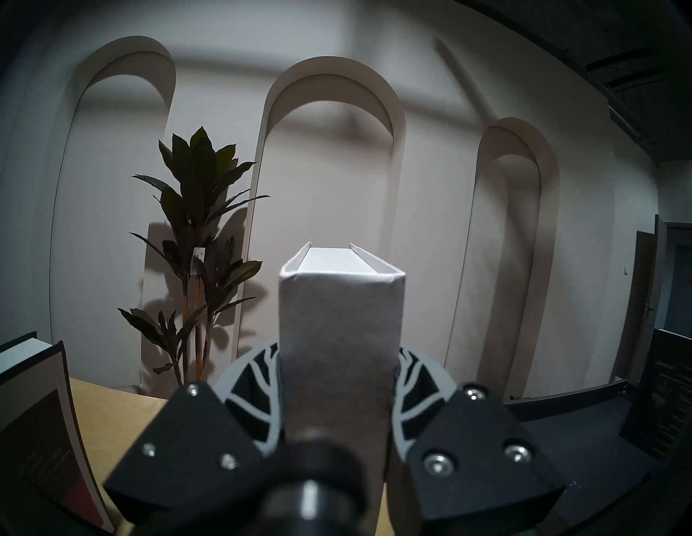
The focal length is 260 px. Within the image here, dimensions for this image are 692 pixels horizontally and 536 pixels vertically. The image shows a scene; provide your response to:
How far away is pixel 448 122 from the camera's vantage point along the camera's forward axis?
149.3 cm

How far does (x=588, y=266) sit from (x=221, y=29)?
3.019 meters

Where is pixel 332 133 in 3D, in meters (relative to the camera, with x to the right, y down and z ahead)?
(-0.042, -0.810, 1.559)

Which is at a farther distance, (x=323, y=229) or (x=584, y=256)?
(x=584, y=256)

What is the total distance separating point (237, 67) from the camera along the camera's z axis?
1245mm

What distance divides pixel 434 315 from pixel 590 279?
150.3cm

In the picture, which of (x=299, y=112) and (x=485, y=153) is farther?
(x=485, y=153)

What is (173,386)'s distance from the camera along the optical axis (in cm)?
132.4

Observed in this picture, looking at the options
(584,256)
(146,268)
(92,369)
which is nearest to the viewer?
(146,268)

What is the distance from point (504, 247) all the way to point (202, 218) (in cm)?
197.8

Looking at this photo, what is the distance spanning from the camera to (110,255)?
53.78 inches

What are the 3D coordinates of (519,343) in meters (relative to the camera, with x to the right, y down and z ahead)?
(1.420, 0.606, 1.904)

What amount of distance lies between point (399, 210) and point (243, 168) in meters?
0.850

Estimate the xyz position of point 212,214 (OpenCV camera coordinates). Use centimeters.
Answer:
(-58.1, -23.7, 117.5)

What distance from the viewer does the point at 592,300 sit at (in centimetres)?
184.7

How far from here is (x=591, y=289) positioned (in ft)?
6.012

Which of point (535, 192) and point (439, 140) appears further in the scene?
point (535, 192)

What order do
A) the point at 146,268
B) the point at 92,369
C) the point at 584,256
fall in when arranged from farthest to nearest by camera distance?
the point at 584,256, the point at 92,369, the point at 146,268

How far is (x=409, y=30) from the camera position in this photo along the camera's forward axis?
4.586ft

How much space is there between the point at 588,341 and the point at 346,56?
2.845 meters

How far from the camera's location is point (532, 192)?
6.139ft

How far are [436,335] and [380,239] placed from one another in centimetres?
69.1

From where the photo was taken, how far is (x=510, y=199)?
1836mm
